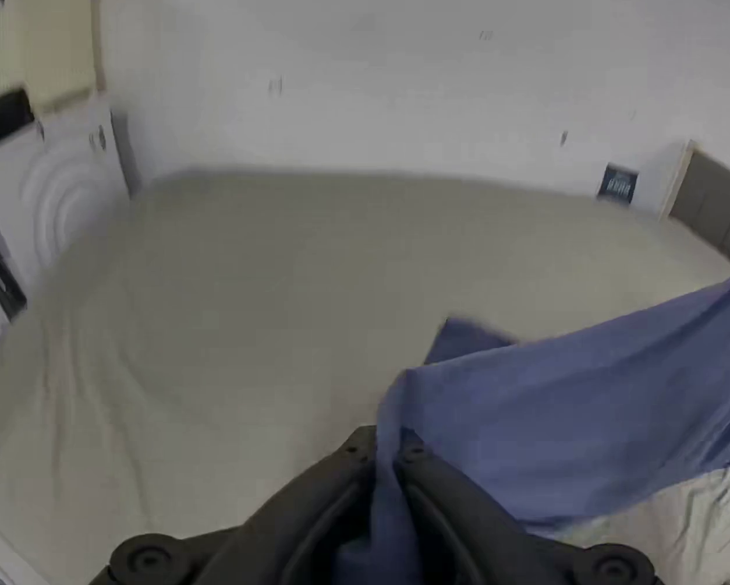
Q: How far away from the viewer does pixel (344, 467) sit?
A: 0.087 m
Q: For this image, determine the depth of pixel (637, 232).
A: 0.771 m
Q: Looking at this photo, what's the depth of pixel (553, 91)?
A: 0.832 m
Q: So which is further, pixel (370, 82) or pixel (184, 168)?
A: pixel (184, 168)
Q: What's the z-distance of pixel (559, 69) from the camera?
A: 0.780 m
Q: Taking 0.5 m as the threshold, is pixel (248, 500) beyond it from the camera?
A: no
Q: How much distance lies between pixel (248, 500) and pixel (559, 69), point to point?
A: 1.294 m
